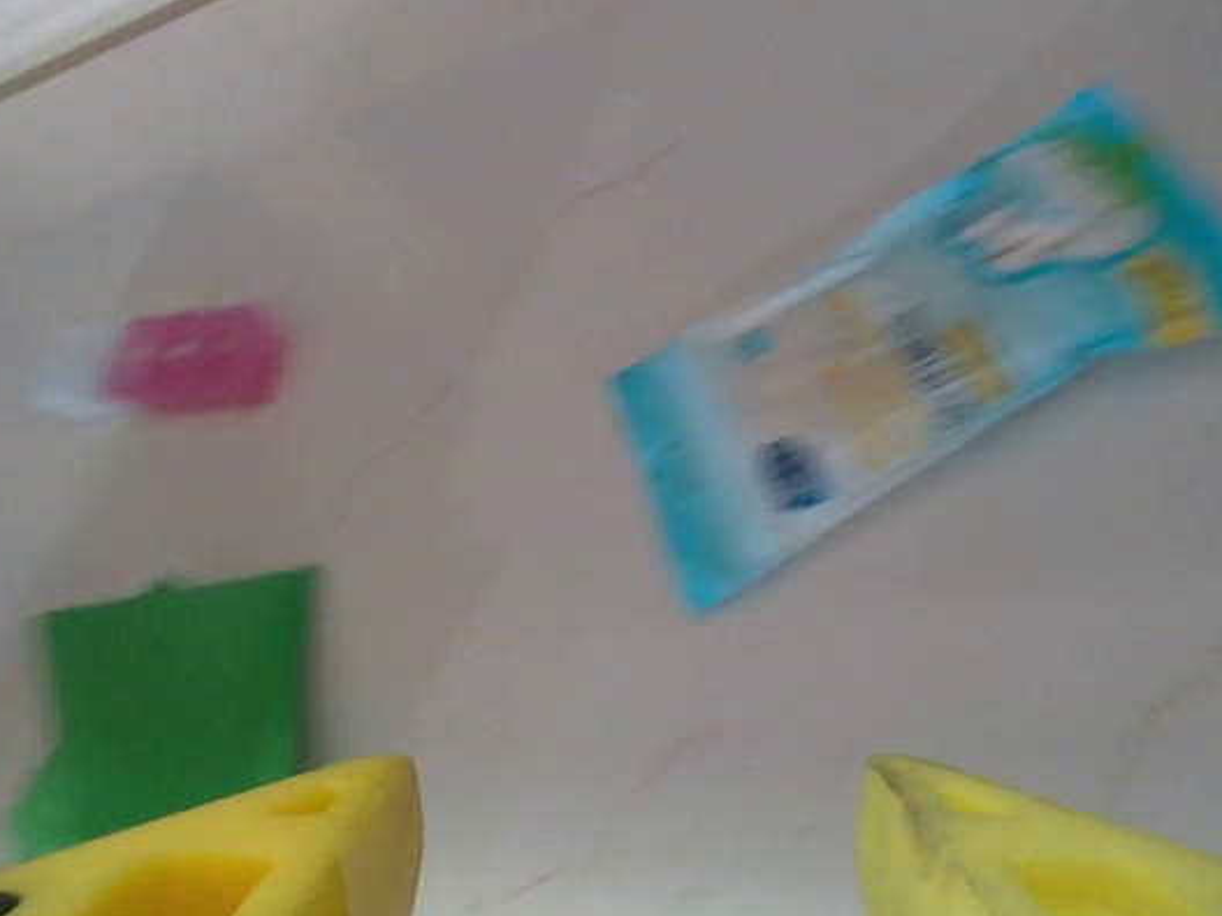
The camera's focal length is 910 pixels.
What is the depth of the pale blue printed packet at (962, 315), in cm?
25.4
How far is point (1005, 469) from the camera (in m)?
0.249
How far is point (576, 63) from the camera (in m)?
0.383
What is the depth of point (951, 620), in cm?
24.2
